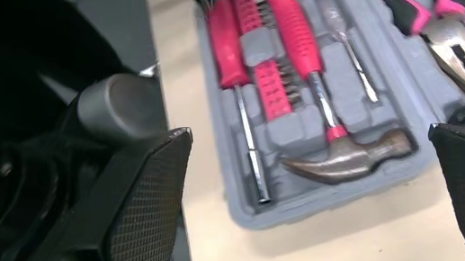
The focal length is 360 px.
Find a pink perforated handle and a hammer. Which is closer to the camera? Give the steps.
Pink perforated handle: pixel (298, 37), depth ≈ 24.8 cm
Hammer: pixel (350, 161), depth ≈ 20.1 cm
Comparison: 20.1 < 24.8
Closer: hammer
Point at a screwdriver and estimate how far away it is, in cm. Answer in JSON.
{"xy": [224, 31], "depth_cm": 27.2}
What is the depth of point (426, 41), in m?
0.23
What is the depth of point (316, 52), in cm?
24.1
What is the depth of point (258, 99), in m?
0.24
